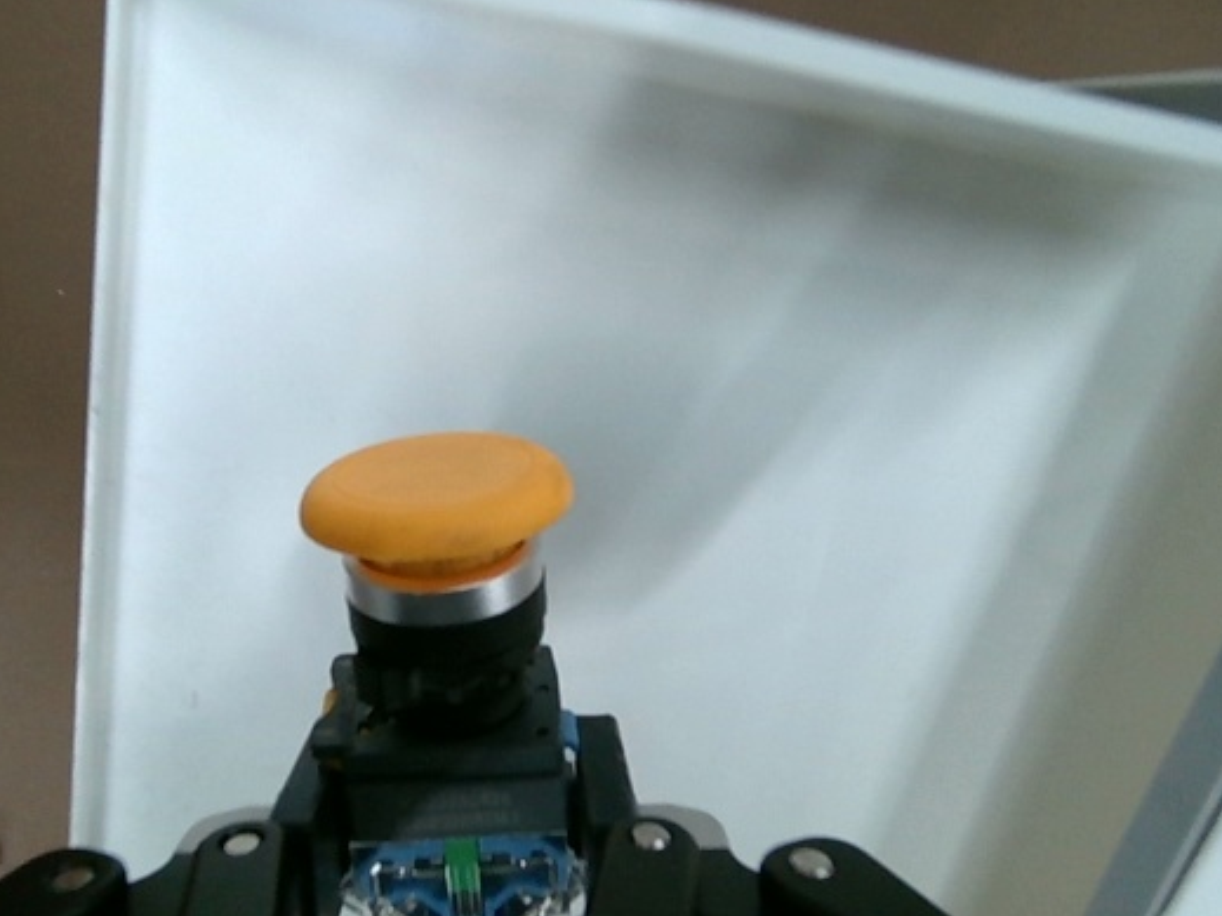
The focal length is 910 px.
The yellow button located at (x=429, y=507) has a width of 4 cm.
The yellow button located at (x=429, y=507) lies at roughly 13 cm from the camera.
